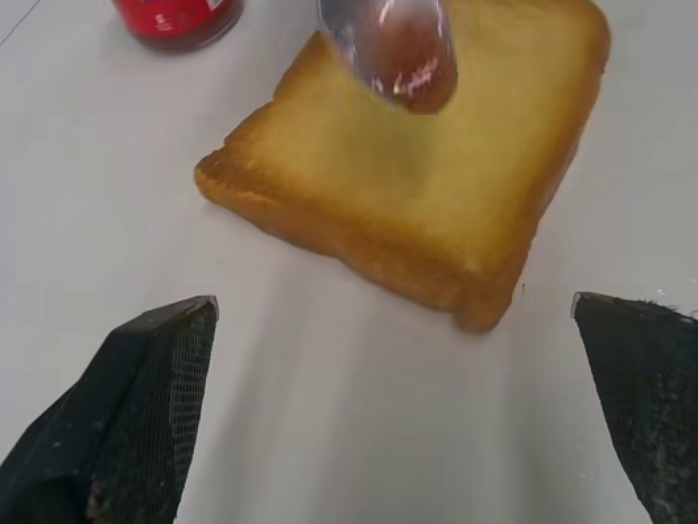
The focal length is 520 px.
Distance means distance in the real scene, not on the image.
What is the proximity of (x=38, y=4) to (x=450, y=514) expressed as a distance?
12.76 inches

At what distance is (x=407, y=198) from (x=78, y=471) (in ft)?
0.396

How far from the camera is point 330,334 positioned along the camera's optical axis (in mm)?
163

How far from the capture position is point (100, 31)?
0.262 metres

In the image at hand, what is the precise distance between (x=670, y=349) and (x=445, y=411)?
81 millimetres

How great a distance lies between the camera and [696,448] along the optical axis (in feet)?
0.218

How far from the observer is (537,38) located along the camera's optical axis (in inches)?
7.15

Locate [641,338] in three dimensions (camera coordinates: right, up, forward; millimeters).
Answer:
(45, -12, 79)

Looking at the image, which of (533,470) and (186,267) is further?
(186,267)

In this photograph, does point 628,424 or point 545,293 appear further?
point 545,293

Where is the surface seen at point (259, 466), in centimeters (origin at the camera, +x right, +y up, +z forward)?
(-2.5, -5.8, 14.7)

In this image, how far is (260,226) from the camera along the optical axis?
181 millimetres

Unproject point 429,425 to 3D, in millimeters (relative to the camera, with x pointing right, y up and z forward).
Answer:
(22, -46, 144)

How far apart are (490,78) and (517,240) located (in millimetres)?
63

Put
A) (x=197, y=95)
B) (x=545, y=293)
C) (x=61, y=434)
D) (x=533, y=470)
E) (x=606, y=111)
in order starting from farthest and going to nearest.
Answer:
(x=197, y=95), (x=606, y=111), (x=545, y=293), (x=533, y=470), (x=61, y=434)

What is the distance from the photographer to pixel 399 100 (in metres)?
0.125

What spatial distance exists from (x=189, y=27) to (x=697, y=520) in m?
0.240

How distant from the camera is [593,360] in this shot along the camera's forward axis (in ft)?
0.316

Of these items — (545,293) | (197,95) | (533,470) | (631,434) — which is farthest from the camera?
(197,95)

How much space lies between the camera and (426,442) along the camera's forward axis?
0.142m

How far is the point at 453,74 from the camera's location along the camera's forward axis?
12.8 centimetres

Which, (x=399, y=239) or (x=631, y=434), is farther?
(x=399, y=239)

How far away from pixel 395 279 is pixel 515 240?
0.036m
